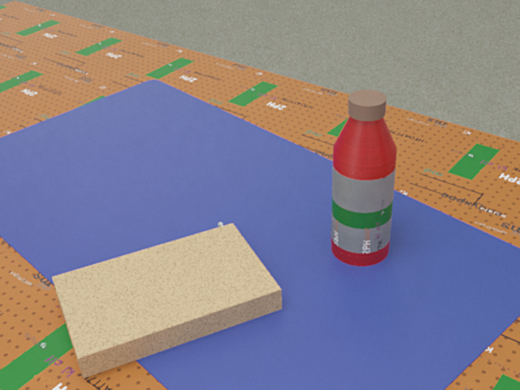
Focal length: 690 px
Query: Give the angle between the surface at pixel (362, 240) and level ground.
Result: 90°
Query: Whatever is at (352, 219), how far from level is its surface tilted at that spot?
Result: 90°
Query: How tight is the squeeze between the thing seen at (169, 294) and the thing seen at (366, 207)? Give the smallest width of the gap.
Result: 72 millimeters
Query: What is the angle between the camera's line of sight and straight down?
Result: 56°
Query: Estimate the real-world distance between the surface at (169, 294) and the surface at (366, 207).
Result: 177 millimeters
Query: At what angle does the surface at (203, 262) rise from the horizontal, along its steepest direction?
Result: 0°
